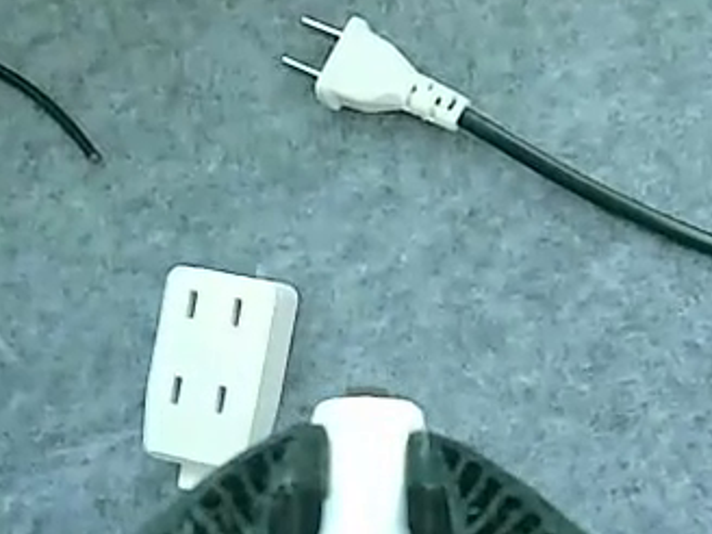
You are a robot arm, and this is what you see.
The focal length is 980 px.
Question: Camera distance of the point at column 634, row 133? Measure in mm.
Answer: 256 mm

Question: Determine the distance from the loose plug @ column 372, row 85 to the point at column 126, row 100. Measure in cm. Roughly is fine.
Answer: 7 cm

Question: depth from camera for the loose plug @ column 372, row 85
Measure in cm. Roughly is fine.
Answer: 26 cm

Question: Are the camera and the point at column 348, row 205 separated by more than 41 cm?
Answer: no

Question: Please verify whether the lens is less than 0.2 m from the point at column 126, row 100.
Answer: no

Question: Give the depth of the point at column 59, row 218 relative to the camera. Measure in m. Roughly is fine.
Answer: 0.29 m

